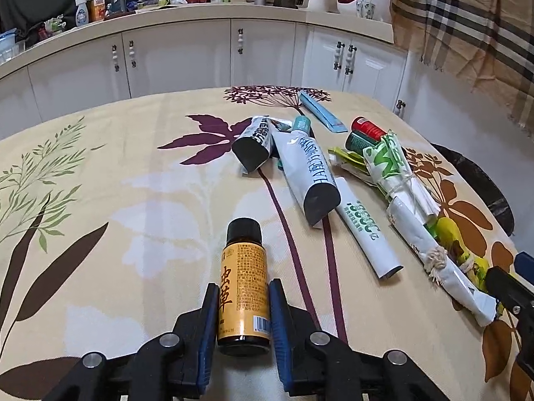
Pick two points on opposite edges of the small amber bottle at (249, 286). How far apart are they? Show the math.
Real span ~ 2.1 cm
Edges: (219, 286), (267, 287)
Span in pixels = sqrt((267 - 219)**2 + (287 - 286)**2) = 48 px
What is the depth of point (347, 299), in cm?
13.3
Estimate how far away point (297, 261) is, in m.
0.150
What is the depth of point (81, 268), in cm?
13.9
